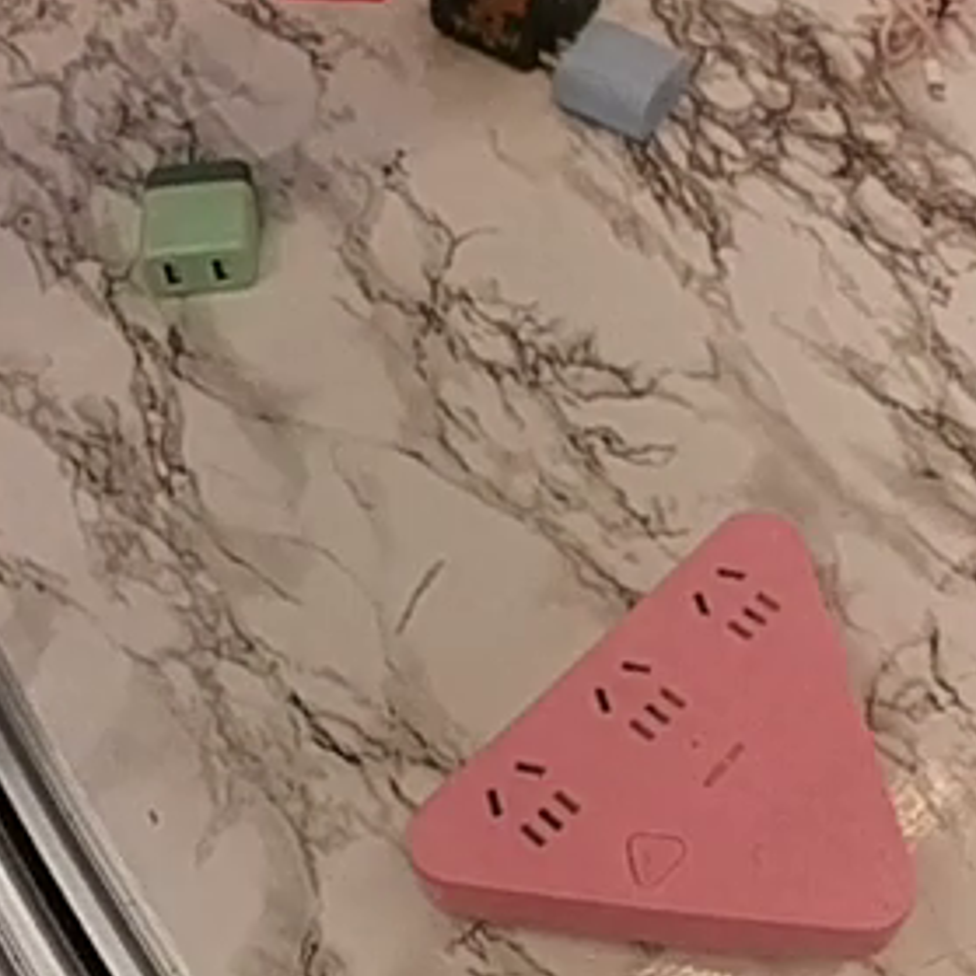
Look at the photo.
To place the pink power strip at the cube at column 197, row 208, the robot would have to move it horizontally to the left in the image.
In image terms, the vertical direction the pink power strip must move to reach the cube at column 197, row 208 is up.
